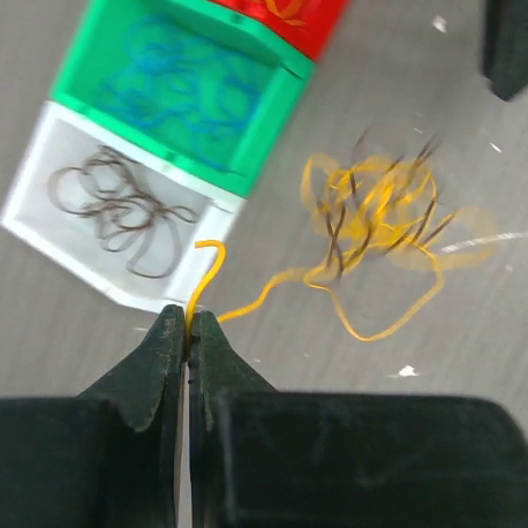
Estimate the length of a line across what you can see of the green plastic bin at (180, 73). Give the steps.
Actual size ≈ 18.4 cm
Edge pixels: (81, 26), (282, 126)
Size in pixels = √((282 - 81)² + (126 - 26)²) = 225 px
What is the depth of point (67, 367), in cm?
52.8
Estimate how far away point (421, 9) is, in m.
0.39
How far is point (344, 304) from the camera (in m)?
0.43
